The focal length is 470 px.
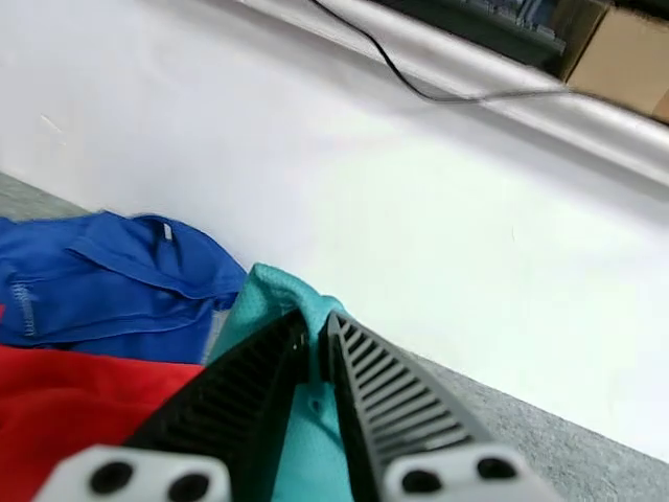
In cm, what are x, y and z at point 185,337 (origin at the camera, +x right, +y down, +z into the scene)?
(-11.4, 7.4, 38.5)

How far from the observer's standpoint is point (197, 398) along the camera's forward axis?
9.4cm

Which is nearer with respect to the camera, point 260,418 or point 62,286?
point 260,418

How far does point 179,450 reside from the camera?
3.19 inches

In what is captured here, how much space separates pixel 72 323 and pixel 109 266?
61 mm

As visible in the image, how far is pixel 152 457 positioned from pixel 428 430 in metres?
0.046

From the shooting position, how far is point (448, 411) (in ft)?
0.292

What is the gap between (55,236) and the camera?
0.417m

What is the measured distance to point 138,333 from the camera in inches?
14.74

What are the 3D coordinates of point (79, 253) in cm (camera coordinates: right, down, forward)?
(-21.0, 0.7, 40.7)

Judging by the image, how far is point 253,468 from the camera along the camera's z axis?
0.085 meters

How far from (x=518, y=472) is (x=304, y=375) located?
6.6cm

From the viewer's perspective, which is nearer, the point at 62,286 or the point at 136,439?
the point at 136,439

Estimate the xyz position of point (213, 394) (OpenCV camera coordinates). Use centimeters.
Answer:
(-2.3, 3.0, 9.6)

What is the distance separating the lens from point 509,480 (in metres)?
0.071

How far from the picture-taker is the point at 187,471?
0.232ft

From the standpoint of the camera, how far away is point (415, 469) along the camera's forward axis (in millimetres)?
72

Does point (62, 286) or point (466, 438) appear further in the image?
point (62, 286)

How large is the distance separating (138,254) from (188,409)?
37.0 centimetres

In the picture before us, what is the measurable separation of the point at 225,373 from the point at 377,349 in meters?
0.035
